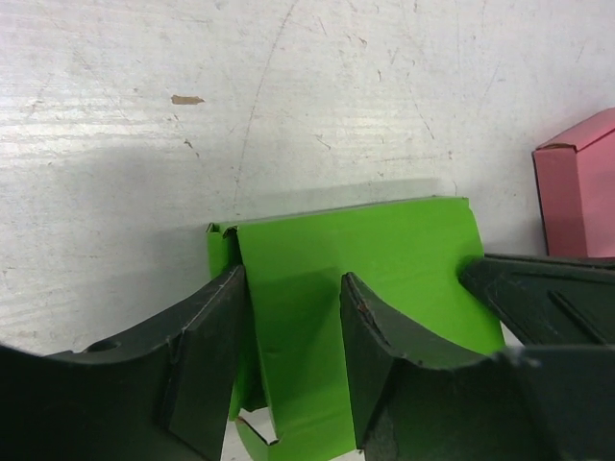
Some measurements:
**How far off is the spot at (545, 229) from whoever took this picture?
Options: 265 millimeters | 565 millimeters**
265 millimeters

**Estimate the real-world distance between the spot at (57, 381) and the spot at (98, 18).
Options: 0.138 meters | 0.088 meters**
0.138 meters

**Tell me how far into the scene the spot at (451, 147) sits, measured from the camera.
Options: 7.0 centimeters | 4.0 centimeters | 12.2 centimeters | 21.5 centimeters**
21.5 centimeters

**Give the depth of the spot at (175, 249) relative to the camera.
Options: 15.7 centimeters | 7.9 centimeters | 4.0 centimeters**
15.7 centimeters

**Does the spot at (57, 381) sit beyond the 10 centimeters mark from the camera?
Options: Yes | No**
No

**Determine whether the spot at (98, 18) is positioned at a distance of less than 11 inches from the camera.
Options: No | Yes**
Yes

